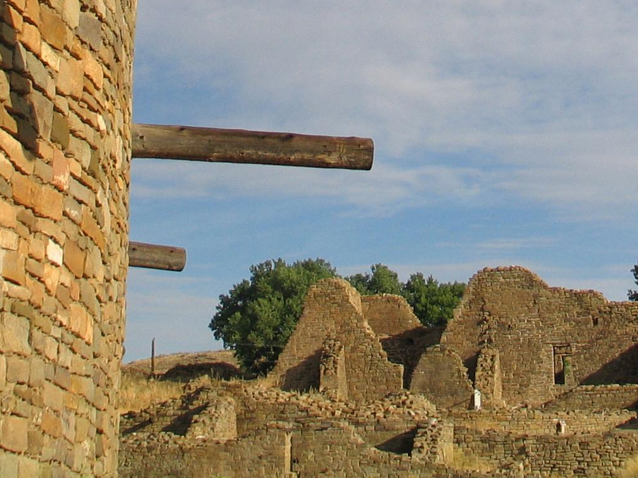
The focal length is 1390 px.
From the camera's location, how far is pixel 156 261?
12465 millimetres

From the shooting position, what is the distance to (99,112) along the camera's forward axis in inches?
282

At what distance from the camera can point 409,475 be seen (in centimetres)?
1743

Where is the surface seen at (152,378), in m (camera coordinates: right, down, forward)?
(-3.78, 3.20, 32.55)

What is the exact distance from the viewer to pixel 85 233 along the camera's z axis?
7.06m

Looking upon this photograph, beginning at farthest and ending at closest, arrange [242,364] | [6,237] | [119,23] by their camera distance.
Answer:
[242,364]
[119,23]
[6,237]

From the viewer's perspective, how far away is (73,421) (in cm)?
703

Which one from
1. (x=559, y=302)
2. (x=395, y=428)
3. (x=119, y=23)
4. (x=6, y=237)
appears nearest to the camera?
(x=6, y=237)

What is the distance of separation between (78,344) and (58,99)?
1269 millimetres

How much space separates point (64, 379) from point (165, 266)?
18.4 feet

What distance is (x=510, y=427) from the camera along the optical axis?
2185 centimetres

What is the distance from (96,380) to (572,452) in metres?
12.5

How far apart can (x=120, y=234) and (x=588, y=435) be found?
497 inches

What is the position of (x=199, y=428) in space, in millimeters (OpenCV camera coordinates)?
(-1722, 2782, 20652)

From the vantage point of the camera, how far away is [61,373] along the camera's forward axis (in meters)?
6.80

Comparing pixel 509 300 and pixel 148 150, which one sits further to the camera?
pixel 509 300

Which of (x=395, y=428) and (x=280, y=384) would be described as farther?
(x=280, y=384)

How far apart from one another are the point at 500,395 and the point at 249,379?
335 inches

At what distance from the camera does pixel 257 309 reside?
44990 millimetres

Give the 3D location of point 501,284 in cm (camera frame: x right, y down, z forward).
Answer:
(376, 94, 2843)

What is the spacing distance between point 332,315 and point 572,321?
5001 mm

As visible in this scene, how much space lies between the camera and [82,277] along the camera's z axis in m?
7.10

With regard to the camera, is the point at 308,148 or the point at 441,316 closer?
the point at 308,148
